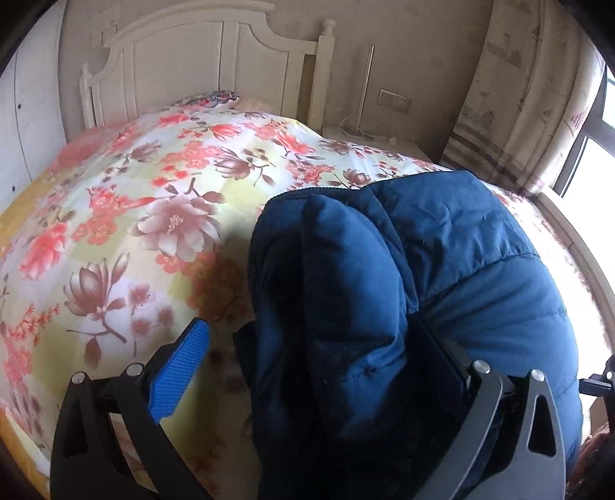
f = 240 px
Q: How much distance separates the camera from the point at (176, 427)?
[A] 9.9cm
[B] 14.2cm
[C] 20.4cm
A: A
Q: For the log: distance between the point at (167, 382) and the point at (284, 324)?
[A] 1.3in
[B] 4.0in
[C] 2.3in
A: C
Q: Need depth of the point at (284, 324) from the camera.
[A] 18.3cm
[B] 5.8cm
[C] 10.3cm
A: C
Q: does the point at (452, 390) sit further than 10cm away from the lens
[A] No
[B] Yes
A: A
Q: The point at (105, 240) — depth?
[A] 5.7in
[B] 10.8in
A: A
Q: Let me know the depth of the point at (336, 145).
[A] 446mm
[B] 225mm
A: A
